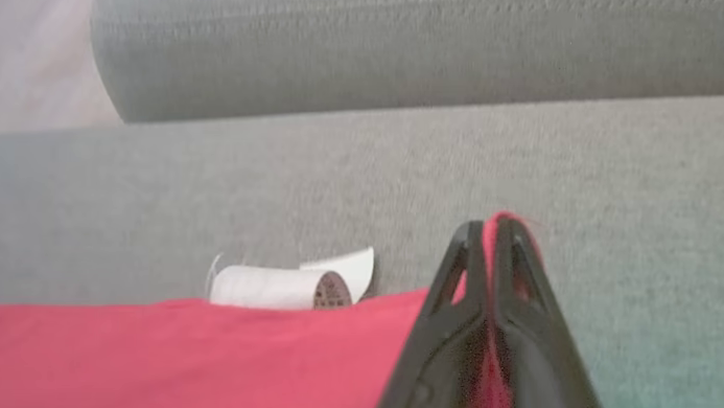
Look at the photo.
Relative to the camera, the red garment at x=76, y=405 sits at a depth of 0.167m.
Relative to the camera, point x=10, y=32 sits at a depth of 1.193m.
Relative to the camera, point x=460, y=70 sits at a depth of 0.297m.
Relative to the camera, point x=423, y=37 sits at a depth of 0.298m.
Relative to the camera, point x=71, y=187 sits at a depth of 0.245m.
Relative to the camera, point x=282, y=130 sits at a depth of 0.236m.
